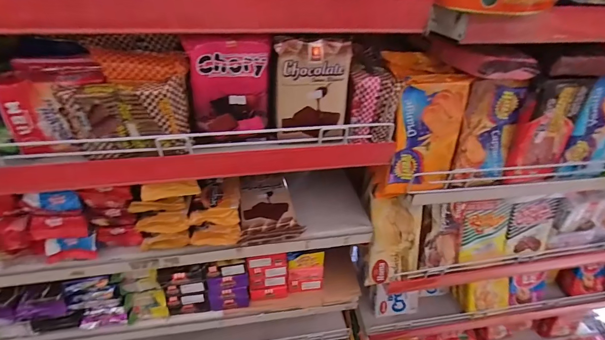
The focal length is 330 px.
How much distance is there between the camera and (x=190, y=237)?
0.562 meters

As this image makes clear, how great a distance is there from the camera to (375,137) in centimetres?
51.0

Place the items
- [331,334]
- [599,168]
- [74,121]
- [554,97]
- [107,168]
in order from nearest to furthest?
[74,121] → [107,168] → [554,97] → [599,168] → [331,334]

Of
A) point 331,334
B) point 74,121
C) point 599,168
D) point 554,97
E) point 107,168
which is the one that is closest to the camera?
point 74,121

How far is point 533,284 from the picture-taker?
934 mm

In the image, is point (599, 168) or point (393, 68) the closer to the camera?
point (393, 68)

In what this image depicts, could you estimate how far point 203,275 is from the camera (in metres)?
0.630

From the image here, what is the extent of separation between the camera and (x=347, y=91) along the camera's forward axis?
1.513ft

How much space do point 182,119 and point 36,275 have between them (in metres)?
0.380

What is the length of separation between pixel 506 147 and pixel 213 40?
51.1 cm

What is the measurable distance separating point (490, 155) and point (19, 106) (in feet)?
2.285

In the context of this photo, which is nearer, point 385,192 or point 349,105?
point 349,105

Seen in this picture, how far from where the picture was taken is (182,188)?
0.499m

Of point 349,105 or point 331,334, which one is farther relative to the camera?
point 331,334

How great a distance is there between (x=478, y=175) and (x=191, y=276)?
1.822ft

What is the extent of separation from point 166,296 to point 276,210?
0.917 ft

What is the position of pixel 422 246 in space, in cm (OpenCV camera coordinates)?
(25.0, 15.9, 68.5)

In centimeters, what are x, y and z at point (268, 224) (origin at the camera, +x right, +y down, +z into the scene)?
(-5.9, 9.7, 58.3)

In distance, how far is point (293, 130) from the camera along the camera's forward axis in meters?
0.489

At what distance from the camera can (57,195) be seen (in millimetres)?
476

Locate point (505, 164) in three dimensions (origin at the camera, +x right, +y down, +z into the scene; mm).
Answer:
(363, -9, 590)

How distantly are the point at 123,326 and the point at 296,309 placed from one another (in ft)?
1.148

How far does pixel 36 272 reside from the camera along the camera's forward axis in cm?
53.8
